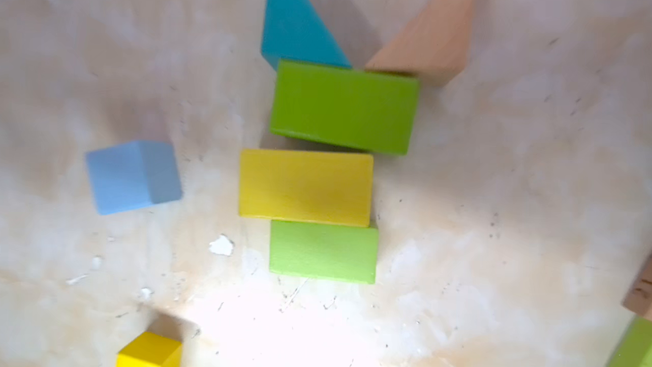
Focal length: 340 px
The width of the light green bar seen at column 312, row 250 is 2.4 centimeters.
